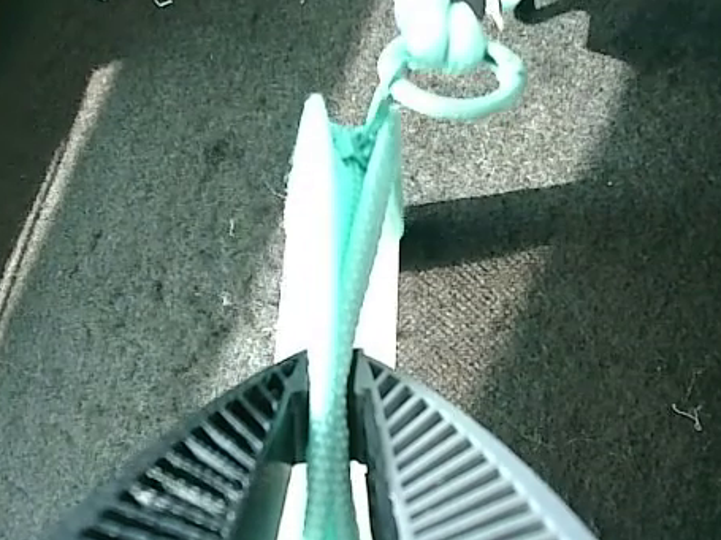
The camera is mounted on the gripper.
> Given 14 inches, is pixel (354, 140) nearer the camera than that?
yes
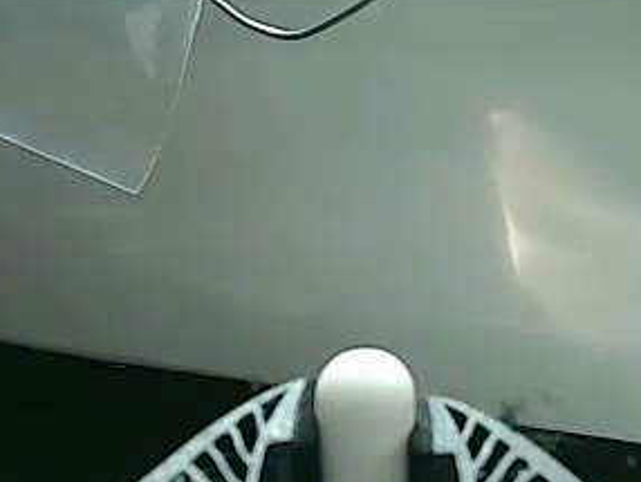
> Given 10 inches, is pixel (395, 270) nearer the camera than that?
no
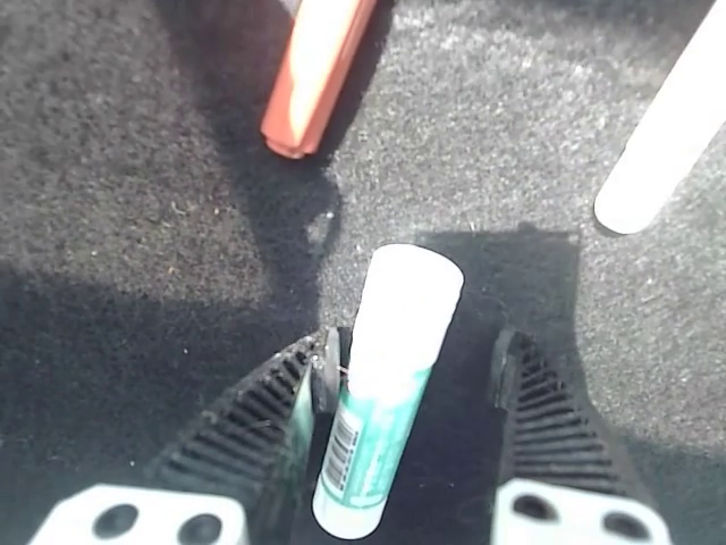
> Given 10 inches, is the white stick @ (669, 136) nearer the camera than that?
yes
